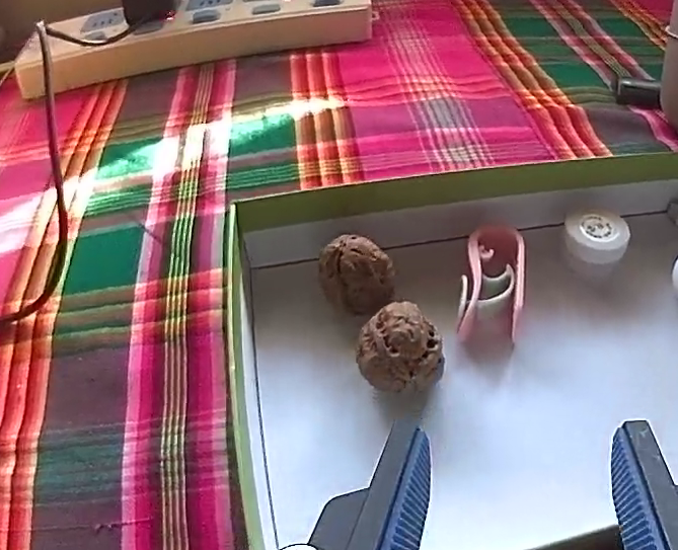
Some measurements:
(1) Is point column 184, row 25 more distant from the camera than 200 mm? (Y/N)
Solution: Y
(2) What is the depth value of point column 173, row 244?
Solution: It's 27.0 cm away.
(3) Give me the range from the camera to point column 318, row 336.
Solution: About 22.7 cm.
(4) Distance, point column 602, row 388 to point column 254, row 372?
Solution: approx 12.1 cm
